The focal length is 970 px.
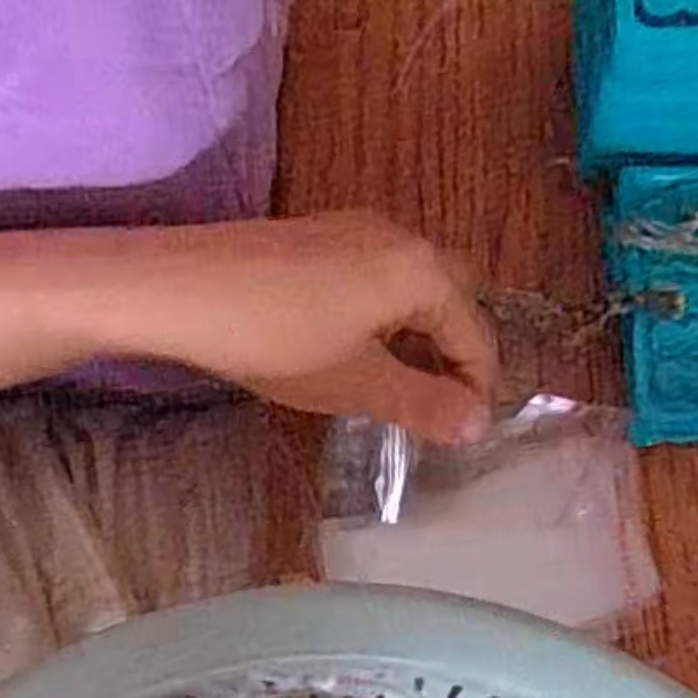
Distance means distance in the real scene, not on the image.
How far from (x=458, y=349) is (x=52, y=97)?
13.5cm

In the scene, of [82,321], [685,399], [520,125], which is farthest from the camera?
[520,125]

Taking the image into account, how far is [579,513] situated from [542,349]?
0.061 m

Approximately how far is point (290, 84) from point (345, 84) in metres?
0.022

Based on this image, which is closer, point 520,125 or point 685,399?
point 685,399

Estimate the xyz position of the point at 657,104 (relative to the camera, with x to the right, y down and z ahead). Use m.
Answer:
(0.102, -0.080, 0.324)

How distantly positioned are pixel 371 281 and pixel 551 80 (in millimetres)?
155

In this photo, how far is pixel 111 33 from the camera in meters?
0.238

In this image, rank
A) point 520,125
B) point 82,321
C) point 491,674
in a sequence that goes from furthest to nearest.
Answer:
point 520,125 > point 82,321 > point 491,674

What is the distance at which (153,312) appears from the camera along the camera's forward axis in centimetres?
26.6

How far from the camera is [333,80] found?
39.1 cm

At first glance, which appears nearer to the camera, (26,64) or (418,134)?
(26,64)

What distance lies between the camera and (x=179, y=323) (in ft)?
0.877

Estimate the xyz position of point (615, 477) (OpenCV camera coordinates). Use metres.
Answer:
(0.096, 0.046, 0.342)

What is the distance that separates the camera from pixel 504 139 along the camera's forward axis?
0.384 meters

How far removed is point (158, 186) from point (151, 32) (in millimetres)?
53

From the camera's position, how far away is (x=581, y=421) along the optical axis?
34.4cm

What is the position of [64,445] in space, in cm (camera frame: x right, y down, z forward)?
(-11.7, 4.1, 40.0)

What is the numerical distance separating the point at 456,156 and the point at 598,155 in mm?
57

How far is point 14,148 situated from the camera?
0.891ft

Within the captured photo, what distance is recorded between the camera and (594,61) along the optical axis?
315mm

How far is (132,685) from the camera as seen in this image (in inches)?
8.91
